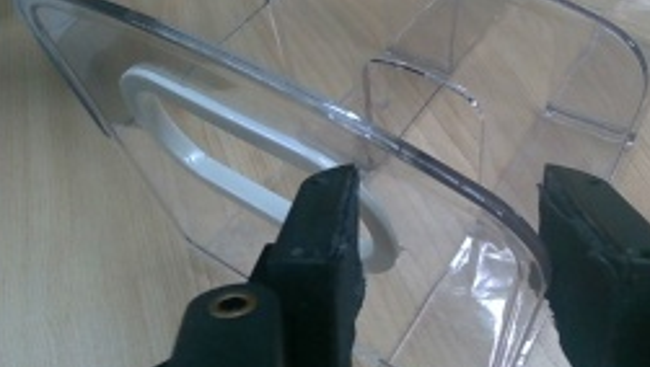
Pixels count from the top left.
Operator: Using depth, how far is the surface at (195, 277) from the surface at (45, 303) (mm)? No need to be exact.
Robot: 64 mm
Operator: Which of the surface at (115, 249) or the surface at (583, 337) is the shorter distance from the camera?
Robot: The surface at (583, 337)
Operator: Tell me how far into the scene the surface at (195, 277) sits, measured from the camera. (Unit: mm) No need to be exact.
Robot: 253 mm
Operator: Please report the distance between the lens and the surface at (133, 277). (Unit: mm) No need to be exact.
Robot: 258 mm
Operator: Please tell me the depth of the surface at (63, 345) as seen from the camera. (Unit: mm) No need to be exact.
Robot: 245 mm
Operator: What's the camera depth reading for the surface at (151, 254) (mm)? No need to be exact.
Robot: 264 mm
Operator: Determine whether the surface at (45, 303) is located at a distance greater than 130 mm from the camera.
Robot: Yes
